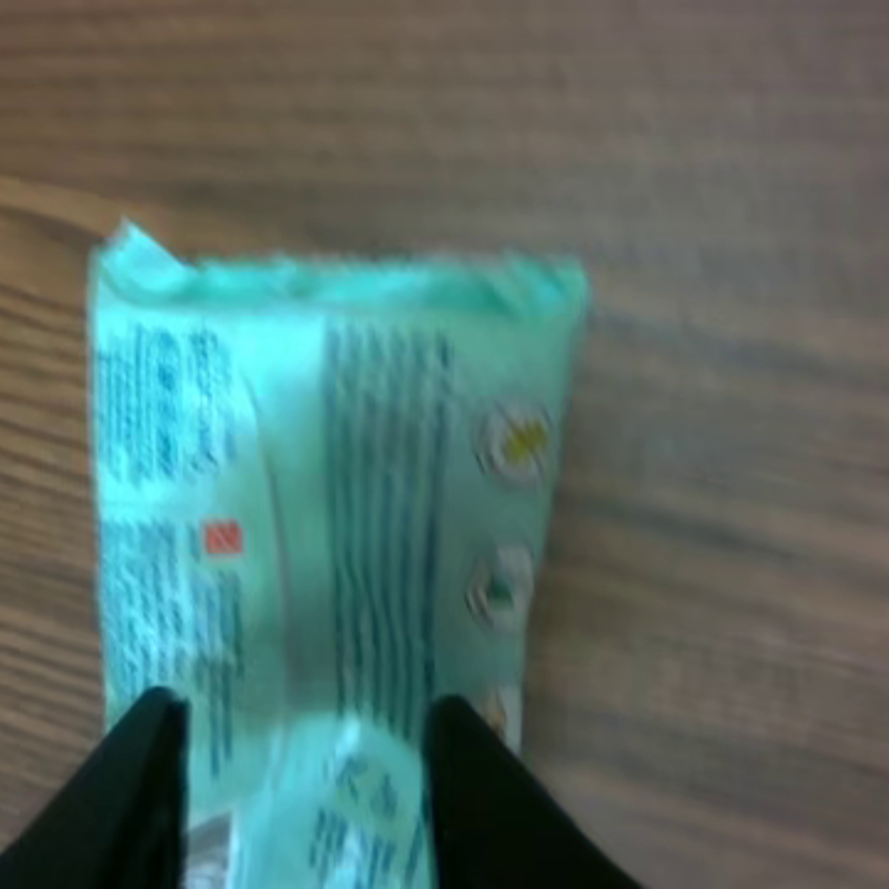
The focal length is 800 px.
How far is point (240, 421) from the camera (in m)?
0.118
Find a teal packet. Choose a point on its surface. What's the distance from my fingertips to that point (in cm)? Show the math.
Where the fingertips would meet: at (326, 734), depth ≈ 9.5 cm
Teal packet: at (327, 408), depth ≈ 11.4 cm
Forward = object depth − fingertip depth = 11.4 − 9.5 = 1.9 cm
Right of the fingertips ≈ 0.0 cm
Down from the fingertips ≈ -3.9 cm
Distance = √(forward² + right² + down²) = √(1.9² + 0.0² + (-3.9)²) = 4.3 cm
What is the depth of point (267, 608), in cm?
12.1
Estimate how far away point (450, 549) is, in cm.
11.2
